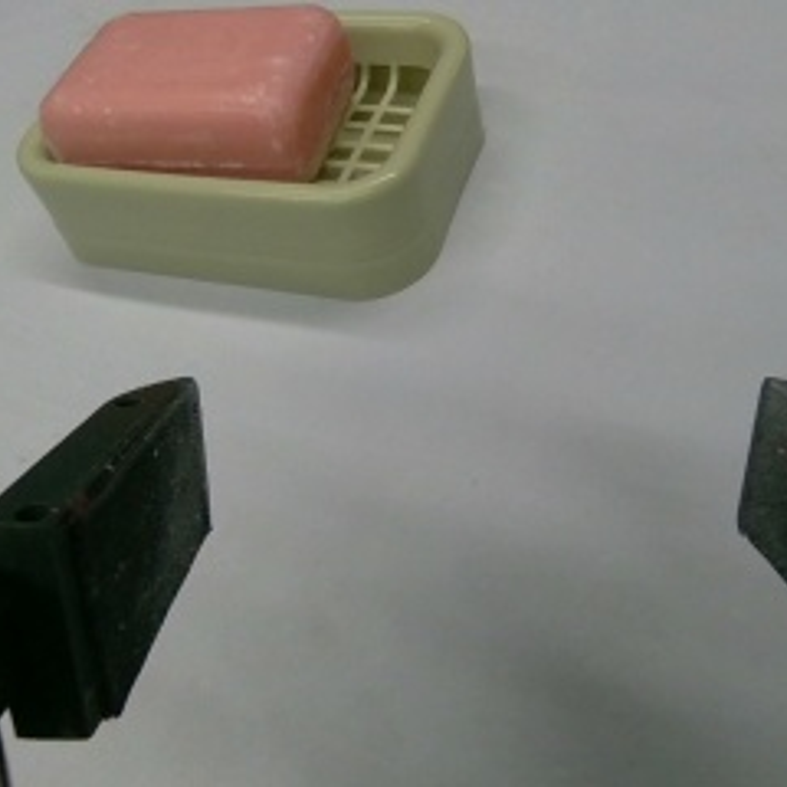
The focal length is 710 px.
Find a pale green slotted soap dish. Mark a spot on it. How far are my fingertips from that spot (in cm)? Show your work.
Where the fingertips would meet: at (471, 448), depth ≈ 11.2 cm
Pale green slotted soap dish: at (336, 237), depth ≈ 17.6 cm
Ahead = object depth − fingertip depth = 17.6 − 11.2 = 6.4 cm
Right of the fingertips ≈ -2.8 cm
Down from the fingertips ≈ -4.7 cm
Total distance = √(ahead² + right² + down²) = √(6.4² + (-2.8)² + (-4.7)²) = 8.4 cm
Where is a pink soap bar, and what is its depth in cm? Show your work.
Location: (198, 90)
Edges: (50, 93), (349, 93)
Apparent size = 349 − 50 = 299 px
Actual size ≈ 8.1 cm
Depth = focal length × actual size / apparent size = 710 × 8.1 / 299 = 19.2 cm
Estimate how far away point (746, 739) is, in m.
0.12
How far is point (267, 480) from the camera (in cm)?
16.5
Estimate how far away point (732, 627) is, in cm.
13.2
